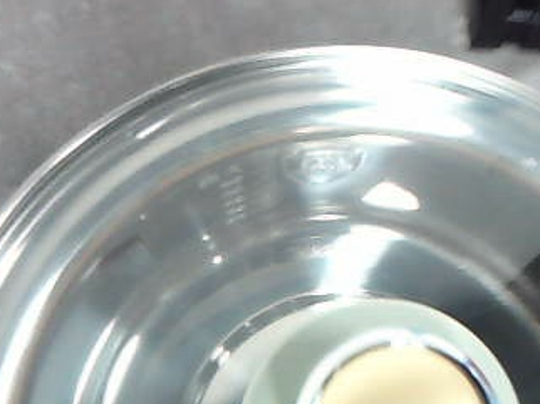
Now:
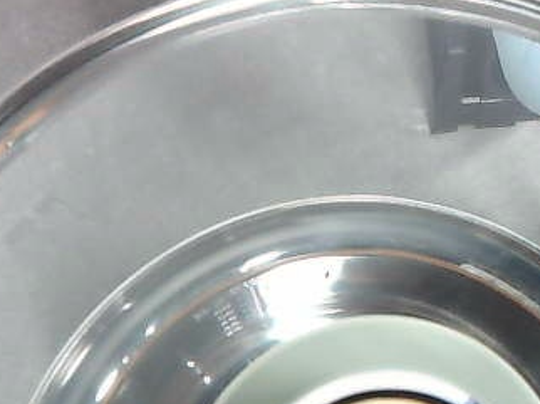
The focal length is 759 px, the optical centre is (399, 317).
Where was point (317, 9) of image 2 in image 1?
out of view
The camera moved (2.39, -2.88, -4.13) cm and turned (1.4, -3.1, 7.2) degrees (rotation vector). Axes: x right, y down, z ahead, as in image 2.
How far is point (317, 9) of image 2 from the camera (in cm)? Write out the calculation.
Same point in image 1: out of view, so can't triangulate
Estimated depth ≈ 16.2 cm
